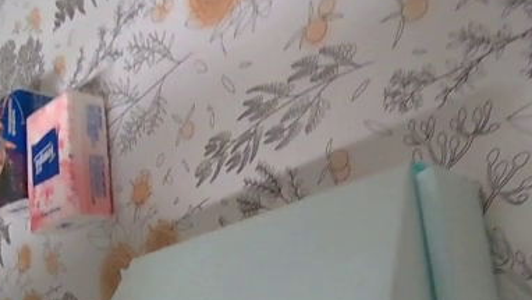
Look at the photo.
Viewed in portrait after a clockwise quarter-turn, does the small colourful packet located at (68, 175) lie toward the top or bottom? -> top
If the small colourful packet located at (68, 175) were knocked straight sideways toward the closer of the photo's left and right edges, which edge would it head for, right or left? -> left
